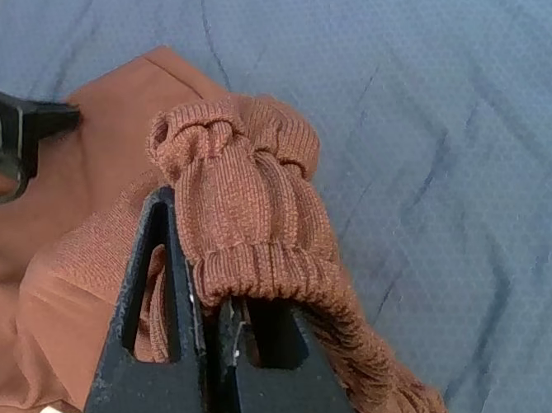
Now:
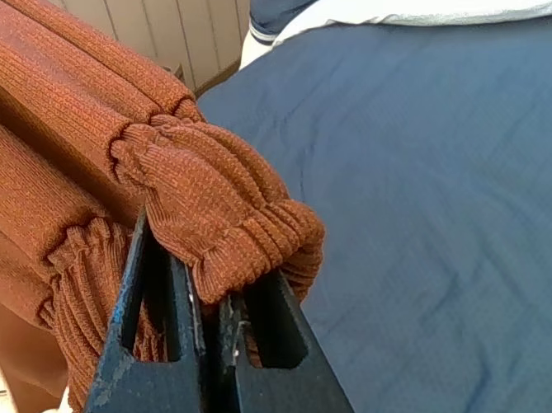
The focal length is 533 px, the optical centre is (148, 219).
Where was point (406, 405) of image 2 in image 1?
[397, 351]
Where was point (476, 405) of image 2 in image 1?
[494, 334]
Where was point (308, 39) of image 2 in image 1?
out of view
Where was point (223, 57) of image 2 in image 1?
out of view
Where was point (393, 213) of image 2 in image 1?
[341, 47]
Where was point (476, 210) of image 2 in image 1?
[460, 22]
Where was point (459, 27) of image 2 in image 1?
out of view
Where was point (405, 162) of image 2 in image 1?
out of view
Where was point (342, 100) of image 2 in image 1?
out of view
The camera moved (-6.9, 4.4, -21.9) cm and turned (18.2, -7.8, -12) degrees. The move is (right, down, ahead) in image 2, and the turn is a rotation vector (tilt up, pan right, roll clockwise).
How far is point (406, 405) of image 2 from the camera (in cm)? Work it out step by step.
Match in image 1: (397, 351)
Lens distortion: small
Corrected for the turn = (397, 351) rotated by (-18.2, 7.8, 12) degrees = (483, 649)
Disparity in y = 649 - 405 = 244 px
Pixels from centre = 649 - 219 = 430 px
Depth = (focal length · move down - pixels from centre · move ahead) / disparity = (533 · 4.4 - 430 · (-21.9)) / 244 = (2345.2 - (-9417)) / 244 = 11762.2 / 244 = 48.2 cm
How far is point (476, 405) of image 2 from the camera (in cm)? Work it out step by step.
Match in image 1: (494, 334)
Lens distortion: small
Corrected for the turn = (494, 334) rotated by (-18.2, 7.8, 12) degrees = (619, 663)
Disparity in y = 663 - 405 = 258 px
Pixels from centre = 663 - 219 = 444 px
Depth = (focal length · move down - pixels from centre · move ahead) / disparity = (533 · 4.4 - 444 · (-21.9)) / 258 = (2345.2 - (-9723.6)) / 258 = 12068.8 / 258 = 46.8 cm
